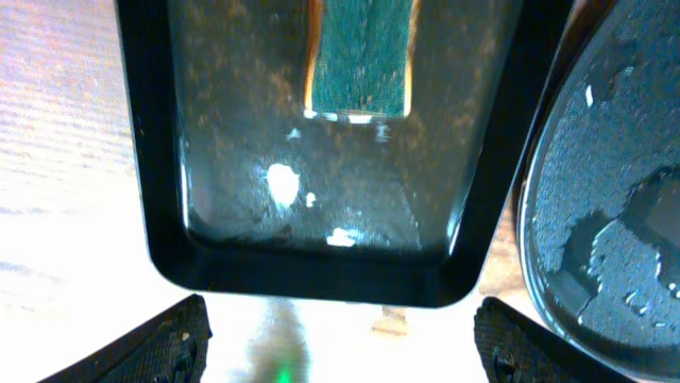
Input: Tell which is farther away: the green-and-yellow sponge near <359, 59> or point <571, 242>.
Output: point <571, 242>
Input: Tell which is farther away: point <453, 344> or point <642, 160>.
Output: point <453, 344>
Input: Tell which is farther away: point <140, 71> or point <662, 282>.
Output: point <662, 282>
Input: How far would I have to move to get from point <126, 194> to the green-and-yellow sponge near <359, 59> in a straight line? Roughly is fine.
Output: 0.17 m
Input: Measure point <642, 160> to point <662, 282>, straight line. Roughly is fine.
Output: 0.11 m
